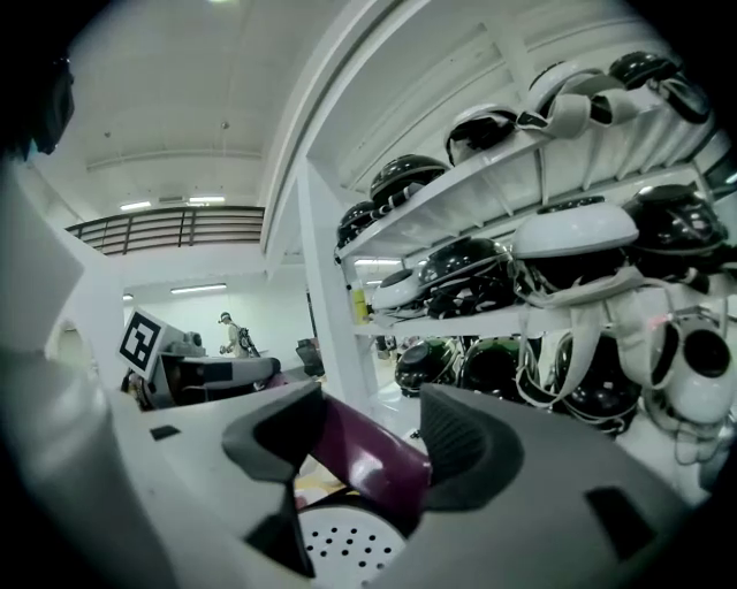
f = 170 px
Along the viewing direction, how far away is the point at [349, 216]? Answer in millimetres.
816
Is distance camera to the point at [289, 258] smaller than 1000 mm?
nope
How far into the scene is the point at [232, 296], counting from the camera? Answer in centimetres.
341.1
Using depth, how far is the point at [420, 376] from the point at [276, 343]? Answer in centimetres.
394.5
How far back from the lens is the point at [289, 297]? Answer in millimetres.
4222
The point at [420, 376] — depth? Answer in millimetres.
802
